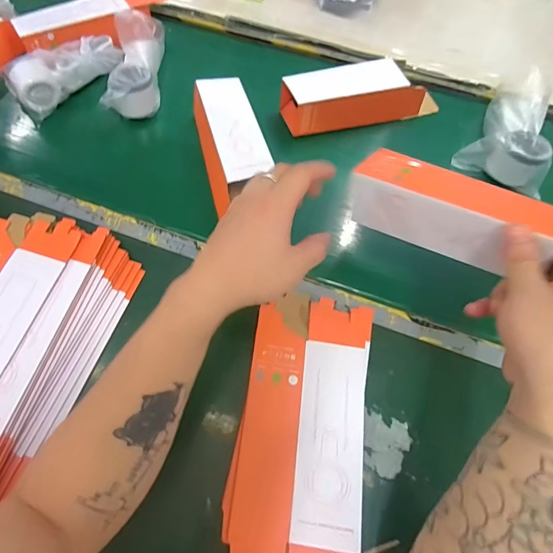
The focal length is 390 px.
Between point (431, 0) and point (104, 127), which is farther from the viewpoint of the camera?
point (431, 0)

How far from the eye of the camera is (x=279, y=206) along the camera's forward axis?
0.920 feet

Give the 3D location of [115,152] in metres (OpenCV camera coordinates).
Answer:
(-0.264, -0.204, 0.603)

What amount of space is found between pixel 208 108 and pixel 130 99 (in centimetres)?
12.0

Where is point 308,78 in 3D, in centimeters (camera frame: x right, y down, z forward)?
(4.5, -28.2, 53.4)

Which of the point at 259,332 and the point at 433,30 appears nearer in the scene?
the point at 259,332

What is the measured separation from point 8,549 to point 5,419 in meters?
0.129

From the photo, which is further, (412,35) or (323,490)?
(412,35)

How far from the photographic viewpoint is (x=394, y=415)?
414 millimetres

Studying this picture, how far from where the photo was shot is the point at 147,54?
1.734ft

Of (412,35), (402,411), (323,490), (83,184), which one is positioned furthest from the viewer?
(412,35)

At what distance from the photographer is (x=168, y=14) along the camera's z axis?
0.630 metres

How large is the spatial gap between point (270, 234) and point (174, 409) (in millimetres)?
152

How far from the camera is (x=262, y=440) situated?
1.259ft

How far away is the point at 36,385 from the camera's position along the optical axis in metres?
0.363

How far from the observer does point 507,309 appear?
29.3cm

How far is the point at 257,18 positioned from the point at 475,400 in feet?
2.192

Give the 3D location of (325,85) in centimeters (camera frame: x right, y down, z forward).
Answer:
(6.8, -26.7, 52.5)

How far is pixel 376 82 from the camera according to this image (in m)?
0.536

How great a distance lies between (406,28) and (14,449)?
83.1cm

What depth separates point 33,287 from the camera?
383mm

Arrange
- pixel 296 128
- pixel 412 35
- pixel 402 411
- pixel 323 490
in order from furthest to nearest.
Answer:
pixel 412 35 → pixel 296 128 → pixel 402 411 → pixel 323 490

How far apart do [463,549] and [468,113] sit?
0.569 metres
